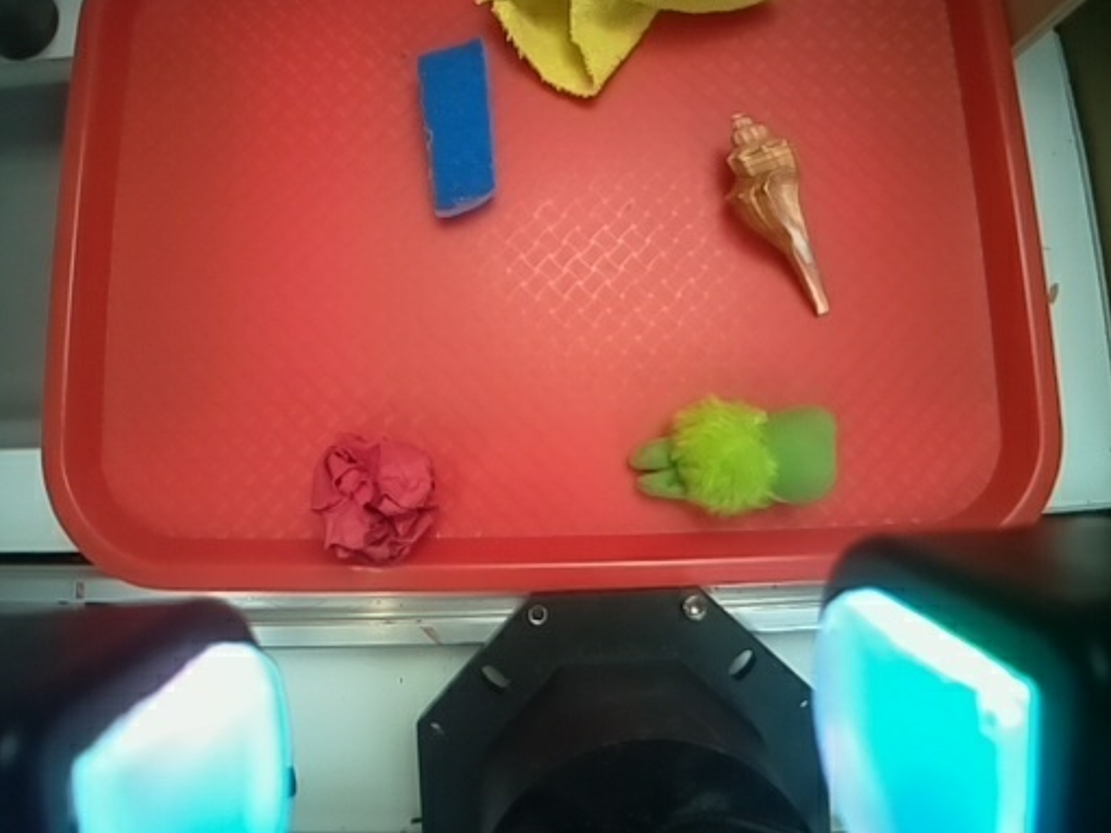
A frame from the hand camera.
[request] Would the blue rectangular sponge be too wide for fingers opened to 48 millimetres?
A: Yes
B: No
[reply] B
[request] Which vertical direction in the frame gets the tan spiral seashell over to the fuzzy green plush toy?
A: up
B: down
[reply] B
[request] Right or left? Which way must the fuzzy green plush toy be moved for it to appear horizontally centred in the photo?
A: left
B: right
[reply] A
